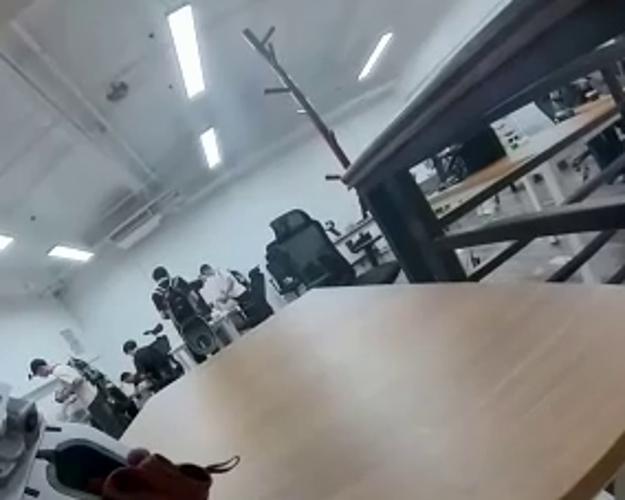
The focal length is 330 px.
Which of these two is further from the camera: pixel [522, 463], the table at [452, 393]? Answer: the table at [452, 393]
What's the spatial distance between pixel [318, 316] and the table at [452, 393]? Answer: 56.6 cm
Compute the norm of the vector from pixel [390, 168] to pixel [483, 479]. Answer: 60.9 cm
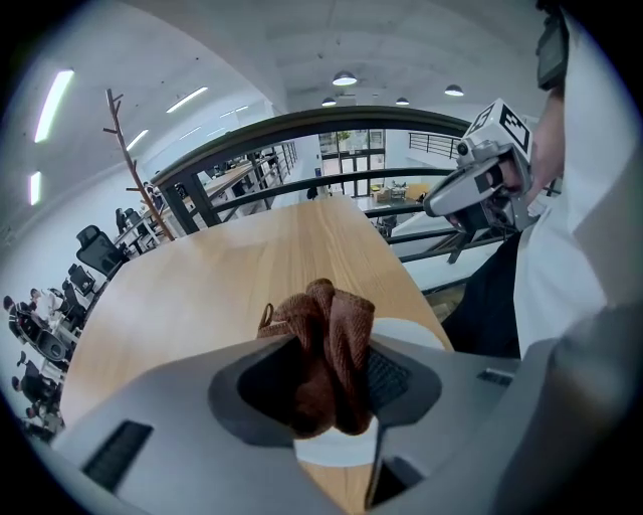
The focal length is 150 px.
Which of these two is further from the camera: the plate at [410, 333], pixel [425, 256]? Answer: pixel [425, 256]
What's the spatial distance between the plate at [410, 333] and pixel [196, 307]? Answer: 32.1 cm
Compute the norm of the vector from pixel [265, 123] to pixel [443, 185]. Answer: 48.6 cm
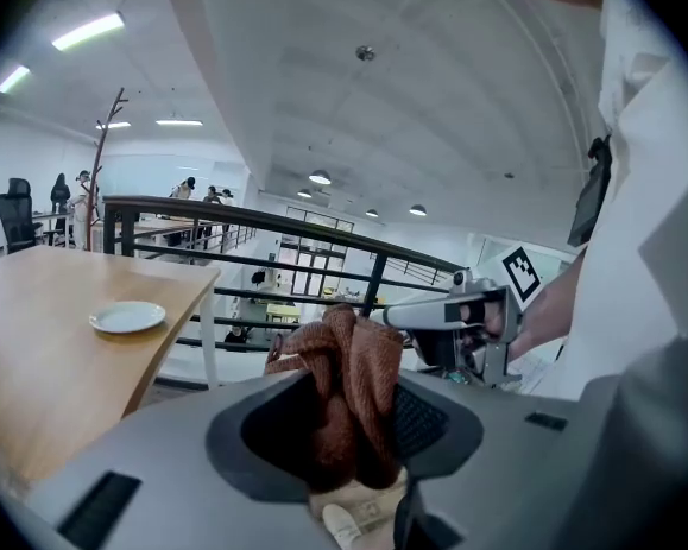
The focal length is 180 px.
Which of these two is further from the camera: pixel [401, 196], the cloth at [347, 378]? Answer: pixel [401, 196]
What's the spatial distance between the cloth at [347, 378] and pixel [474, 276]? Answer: 21.0 cm
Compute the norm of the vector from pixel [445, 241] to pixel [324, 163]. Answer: 449.4 cm
